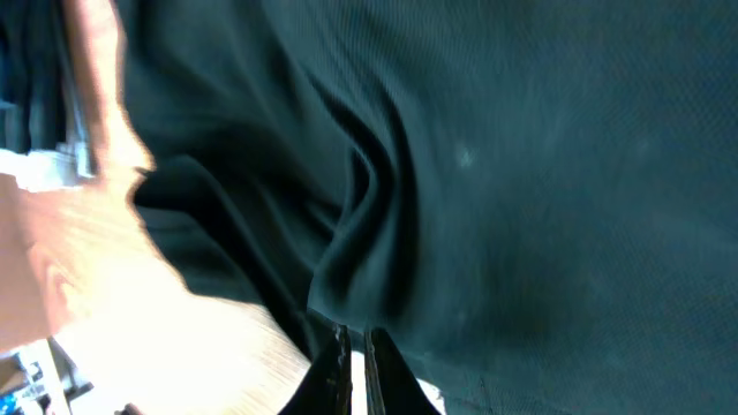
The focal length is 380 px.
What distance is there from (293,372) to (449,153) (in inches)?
7.21

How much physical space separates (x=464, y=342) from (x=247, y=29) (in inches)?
5.50

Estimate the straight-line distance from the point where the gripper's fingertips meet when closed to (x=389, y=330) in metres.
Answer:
0.042

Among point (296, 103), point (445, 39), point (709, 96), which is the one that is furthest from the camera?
point (296, 103)

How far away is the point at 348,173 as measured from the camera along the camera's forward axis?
0.434ft

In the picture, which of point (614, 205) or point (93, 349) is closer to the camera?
point (614, 205)

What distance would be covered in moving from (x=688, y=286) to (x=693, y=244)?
0.011m

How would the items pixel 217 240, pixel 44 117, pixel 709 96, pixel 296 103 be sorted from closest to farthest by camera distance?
pixel 709 96, pixel 296 103, pixel 217 240, pixel 44 117

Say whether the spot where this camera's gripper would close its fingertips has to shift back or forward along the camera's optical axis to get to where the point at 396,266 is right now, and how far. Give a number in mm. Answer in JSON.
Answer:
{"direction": "forward", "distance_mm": 35}

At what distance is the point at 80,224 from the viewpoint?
439 mm

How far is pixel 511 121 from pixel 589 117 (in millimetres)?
18

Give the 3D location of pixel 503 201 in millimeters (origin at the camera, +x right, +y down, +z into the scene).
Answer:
(40, -1, 108)

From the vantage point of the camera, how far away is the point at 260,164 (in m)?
0.164

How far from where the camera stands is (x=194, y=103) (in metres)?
0.174

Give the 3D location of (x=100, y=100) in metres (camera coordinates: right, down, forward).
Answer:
(-0.225, -0.090, 0.315)

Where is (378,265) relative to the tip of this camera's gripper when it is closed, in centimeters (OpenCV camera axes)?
(0.5, -1.4, 3.5)

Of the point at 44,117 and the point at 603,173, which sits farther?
the point at 44,117

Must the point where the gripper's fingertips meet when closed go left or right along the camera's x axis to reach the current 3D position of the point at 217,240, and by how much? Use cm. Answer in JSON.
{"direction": "left", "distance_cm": 6.5}

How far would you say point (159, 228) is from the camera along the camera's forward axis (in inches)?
7.13

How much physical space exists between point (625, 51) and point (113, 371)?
644mm

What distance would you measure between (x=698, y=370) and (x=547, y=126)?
0.074 metres

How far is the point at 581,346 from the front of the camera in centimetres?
10.8

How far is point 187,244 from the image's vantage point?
7.21 inches

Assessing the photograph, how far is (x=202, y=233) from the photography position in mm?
170

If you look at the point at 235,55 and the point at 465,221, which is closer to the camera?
the point at 465,221

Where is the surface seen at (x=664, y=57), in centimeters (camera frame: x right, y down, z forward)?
(6.6, -3.3, 8.1)

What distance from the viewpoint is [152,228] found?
0.182 meters
